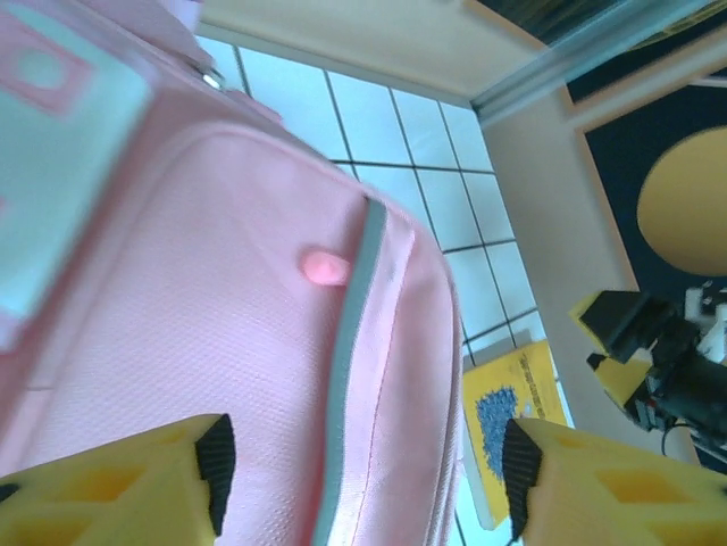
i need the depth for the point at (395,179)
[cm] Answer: 47.4
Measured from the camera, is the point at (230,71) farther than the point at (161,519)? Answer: yes
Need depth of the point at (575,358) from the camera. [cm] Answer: 65.6
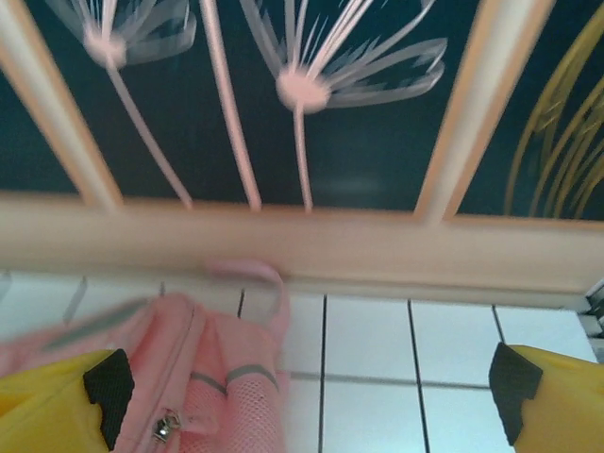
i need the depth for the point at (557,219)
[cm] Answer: 37.9
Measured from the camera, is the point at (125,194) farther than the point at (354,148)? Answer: yes
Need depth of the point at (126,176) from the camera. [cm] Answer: 36.9
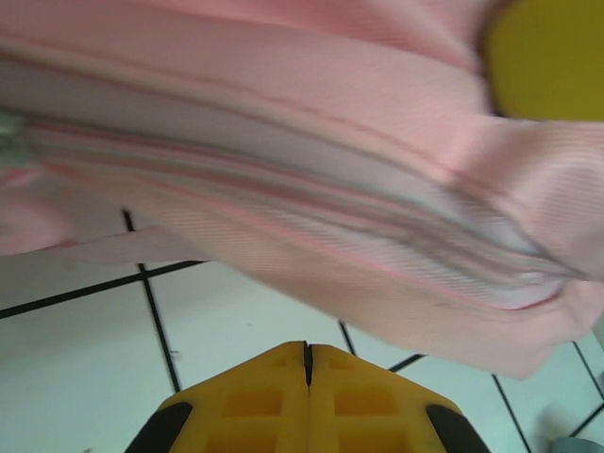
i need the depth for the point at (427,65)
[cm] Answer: 5.6
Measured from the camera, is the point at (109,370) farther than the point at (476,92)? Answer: yes
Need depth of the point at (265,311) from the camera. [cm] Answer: 21.2
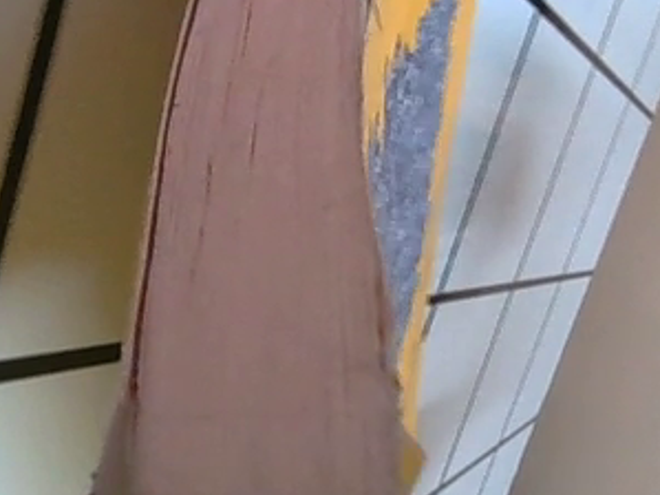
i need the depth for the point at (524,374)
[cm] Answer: 48.2
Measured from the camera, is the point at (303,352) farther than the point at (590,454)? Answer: no
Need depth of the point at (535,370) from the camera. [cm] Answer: 51.3
